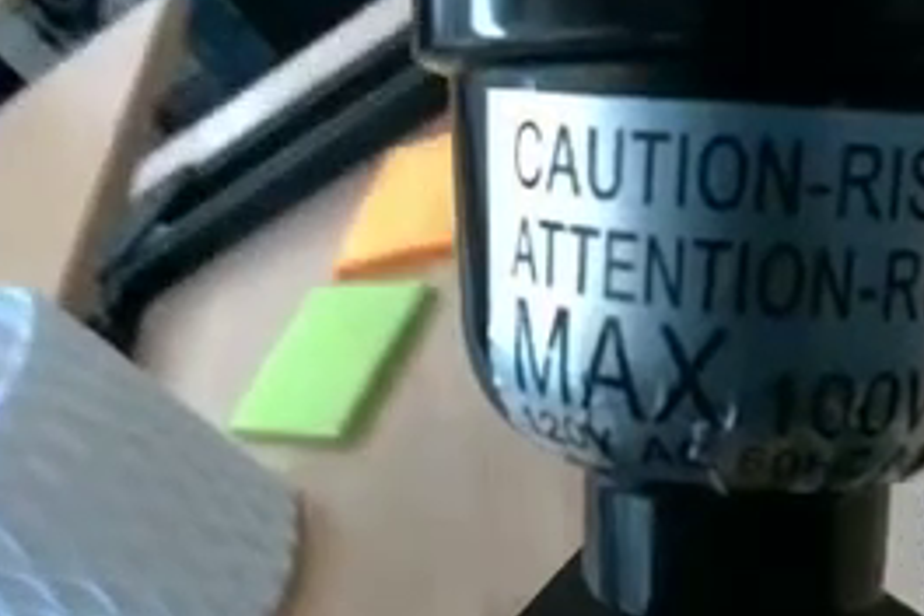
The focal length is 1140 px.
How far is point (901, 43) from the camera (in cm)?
6.1
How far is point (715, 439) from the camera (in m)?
0.066
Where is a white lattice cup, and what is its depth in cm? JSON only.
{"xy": [57, 586], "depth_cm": 32.8}
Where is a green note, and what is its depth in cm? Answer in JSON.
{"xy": [323, 372], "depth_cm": 46.1}
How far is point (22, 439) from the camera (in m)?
0.317
